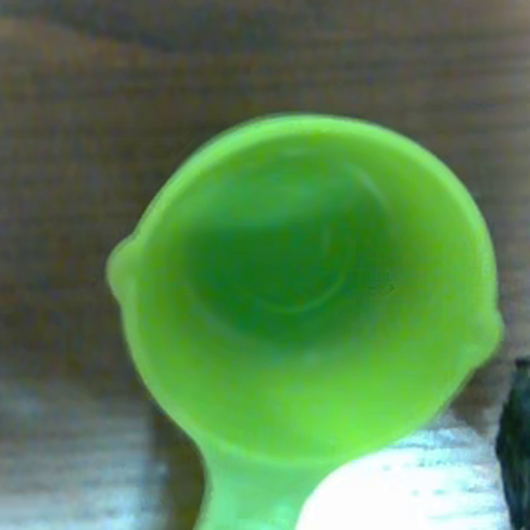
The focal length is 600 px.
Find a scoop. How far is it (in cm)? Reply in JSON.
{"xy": [301, 273], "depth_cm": 9.4}
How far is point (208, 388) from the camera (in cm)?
8.1
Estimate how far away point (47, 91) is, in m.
0.092
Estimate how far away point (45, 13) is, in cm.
9.1
